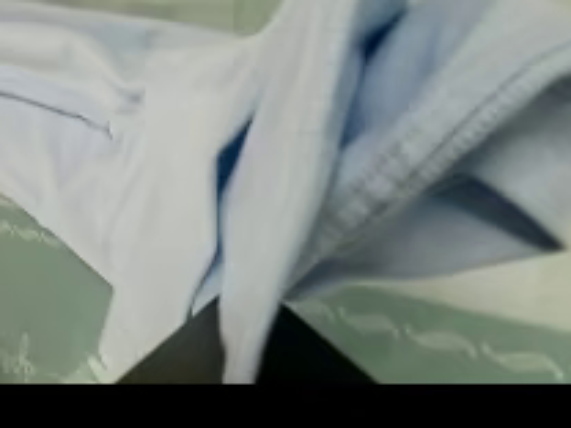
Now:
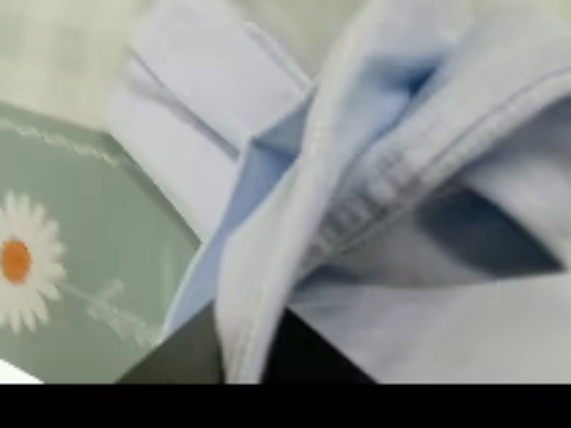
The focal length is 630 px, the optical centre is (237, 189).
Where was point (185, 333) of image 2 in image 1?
on the gripper
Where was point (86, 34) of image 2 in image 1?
out of view
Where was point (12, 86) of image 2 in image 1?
out of view
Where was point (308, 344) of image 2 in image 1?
on the gripper
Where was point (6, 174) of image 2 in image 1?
out of view
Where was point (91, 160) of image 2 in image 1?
out of view
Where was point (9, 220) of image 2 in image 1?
out of view
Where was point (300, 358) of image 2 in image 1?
on the gripper
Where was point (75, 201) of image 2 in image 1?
out of view
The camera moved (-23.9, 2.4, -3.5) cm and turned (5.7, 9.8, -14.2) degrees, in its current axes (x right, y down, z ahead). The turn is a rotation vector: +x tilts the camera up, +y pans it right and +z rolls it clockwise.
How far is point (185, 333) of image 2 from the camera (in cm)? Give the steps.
Same point in image 1: it moves with the camera, so can't triangulate
Estimated depth ~ 15.9 cm
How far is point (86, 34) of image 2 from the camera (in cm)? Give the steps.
Same point in image 1: out of view, so can't triangulate
Estimated depth ~ 54.7 cm
